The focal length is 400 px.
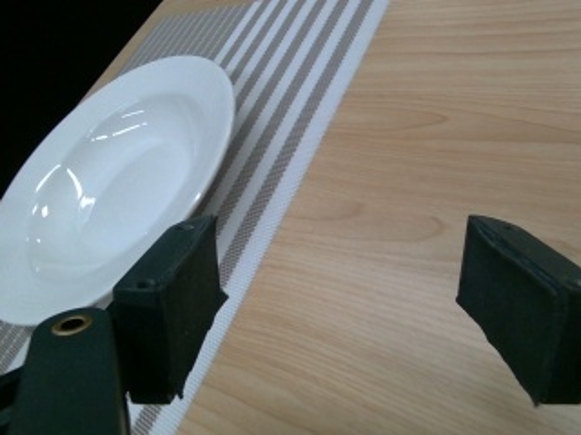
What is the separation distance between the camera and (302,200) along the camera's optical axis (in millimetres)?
221

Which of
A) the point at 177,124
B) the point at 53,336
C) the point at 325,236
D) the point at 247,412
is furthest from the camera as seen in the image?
the point at 177,124

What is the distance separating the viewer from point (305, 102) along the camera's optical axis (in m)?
0.264

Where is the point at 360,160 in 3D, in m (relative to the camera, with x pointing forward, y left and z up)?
(0.216, -0.039, 0.032)

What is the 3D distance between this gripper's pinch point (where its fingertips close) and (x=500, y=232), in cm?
4.2

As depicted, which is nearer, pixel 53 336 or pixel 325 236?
pixel 53 336

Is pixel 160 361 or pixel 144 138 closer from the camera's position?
pixel 160 361

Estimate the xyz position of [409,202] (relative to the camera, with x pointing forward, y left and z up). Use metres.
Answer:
(0.189, -0.058, 0.007)

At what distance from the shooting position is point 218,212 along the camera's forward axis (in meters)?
0.247

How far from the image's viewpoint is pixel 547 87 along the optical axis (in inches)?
7.30

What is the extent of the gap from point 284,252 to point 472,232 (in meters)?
0.126

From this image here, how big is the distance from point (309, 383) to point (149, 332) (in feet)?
0.369

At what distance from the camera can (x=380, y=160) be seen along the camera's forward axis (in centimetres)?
21.0

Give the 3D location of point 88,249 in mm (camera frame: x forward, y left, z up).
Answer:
(283, 142, -22)

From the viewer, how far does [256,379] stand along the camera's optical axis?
0.585 ft

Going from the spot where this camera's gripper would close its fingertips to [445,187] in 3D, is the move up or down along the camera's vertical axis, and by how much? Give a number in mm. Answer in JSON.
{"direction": "up", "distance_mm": 21}

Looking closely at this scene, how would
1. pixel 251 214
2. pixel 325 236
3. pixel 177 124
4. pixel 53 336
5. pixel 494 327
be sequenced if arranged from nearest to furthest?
pixel 53 336, pixel 494 327, pixel 325 236, pixel 251 214, pixel 177 124

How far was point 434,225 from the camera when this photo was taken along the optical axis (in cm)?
17.7

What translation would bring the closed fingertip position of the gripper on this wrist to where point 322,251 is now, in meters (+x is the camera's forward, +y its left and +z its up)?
(0.086, -0.002, -0.010)

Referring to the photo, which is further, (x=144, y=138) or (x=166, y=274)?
(x=144, y=138)

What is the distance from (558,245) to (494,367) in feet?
0.176

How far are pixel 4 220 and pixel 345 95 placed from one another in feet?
0.858

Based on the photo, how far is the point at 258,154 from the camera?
0.257 metres

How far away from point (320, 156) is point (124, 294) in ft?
0.577

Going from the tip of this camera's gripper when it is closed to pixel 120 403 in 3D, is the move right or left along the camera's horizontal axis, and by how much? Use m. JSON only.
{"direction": "left", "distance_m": 0.036}

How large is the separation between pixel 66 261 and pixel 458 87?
0.889ft

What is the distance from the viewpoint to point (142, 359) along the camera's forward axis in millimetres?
73
